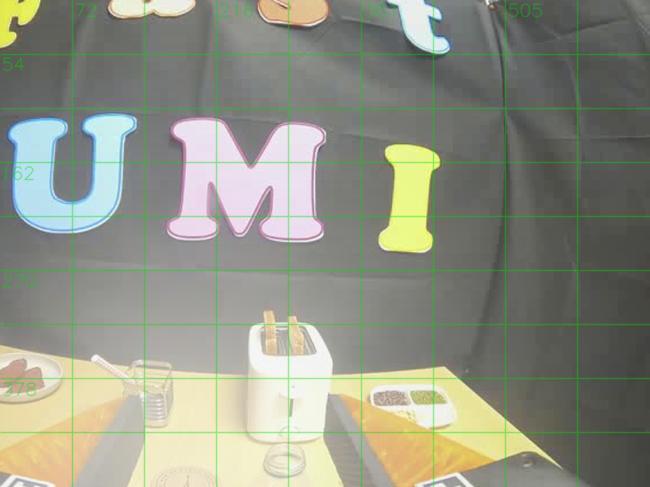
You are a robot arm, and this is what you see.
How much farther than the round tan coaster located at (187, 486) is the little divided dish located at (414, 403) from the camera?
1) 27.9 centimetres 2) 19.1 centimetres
1
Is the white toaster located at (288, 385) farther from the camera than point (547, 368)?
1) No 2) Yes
1
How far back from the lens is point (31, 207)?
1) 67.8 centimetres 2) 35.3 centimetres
1
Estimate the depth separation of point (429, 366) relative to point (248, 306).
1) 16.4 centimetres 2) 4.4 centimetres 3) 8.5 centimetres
1
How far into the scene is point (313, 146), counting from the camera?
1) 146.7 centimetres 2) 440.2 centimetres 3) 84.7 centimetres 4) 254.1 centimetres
3
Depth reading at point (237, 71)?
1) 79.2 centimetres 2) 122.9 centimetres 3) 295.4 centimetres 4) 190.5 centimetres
1
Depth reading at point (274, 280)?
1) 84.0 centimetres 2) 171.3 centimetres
1
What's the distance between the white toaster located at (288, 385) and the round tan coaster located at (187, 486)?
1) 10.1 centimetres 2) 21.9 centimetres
2
